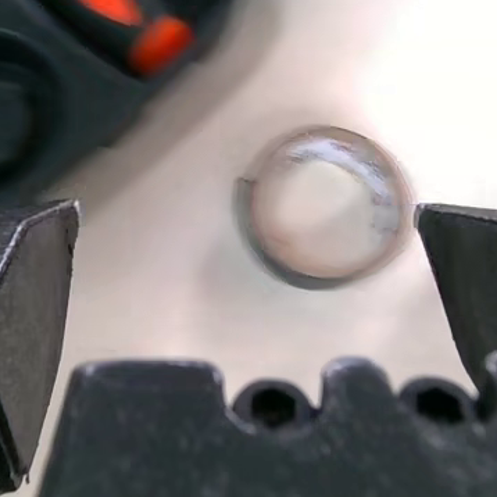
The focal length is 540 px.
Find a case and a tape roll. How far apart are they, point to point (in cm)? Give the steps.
Case: at (2, 93), depth ≈ 15.5 cm
Tape roll: at (335, 146), depth ≈ 15.9 cm
Gap across the image ≈ 9.8 cm
Depth gap = 15.9 − 15.5 = 0.4 cm
Straight-line distance = √(gap across the image² + depth gap²) = √(9.8² + 0.4²) = 9.8 cm
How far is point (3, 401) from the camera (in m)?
0.063
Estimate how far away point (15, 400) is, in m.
0.067
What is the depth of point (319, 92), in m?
0.165
